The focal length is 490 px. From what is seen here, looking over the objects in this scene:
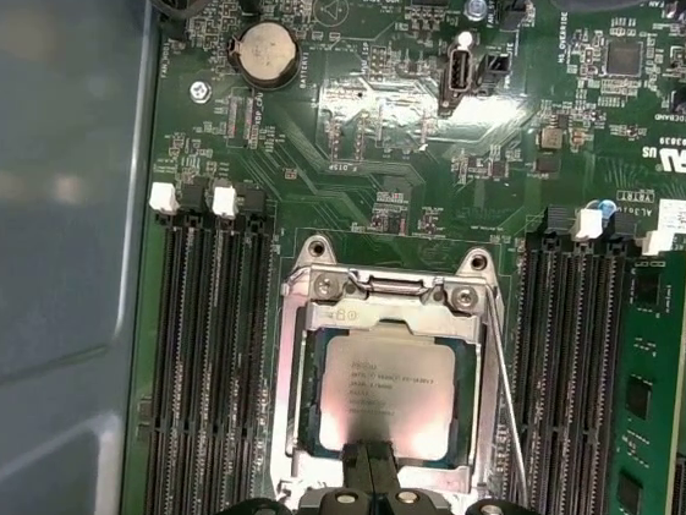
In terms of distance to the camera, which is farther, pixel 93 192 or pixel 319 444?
pixel 319 444

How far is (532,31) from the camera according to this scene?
0.553 ft

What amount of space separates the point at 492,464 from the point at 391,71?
0.140 m

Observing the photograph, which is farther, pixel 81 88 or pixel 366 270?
pixel 366 270

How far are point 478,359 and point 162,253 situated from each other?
0.115 metres

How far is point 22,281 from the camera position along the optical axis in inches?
4.56

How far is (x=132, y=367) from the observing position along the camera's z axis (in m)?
0.171

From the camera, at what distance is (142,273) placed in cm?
17.1

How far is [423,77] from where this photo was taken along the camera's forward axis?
17.0 centimetres

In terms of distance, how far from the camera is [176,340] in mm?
170

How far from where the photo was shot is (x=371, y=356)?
0.527ft

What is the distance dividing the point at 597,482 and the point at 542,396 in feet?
0.112

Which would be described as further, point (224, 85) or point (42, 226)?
point (224, 85)

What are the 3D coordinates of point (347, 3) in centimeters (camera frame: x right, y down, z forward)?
(0.2, -9.0, 17.1)

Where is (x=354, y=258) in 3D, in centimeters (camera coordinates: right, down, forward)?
(0.4, 0.0, 16.9)

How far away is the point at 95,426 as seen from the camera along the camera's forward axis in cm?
15.6

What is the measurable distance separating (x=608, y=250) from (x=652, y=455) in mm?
62

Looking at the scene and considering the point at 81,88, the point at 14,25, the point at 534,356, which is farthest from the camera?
the point at 534,356

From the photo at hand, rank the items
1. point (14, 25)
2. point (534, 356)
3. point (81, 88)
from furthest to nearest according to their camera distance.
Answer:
1. point (534, 356)
2. point (81, 88)
3. point (14, 25)

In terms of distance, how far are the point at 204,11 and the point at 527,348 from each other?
164mm

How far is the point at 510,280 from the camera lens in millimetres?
167

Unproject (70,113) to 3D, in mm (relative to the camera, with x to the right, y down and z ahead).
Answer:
(-74, -39, 130)

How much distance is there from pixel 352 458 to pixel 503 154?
111 millimetres
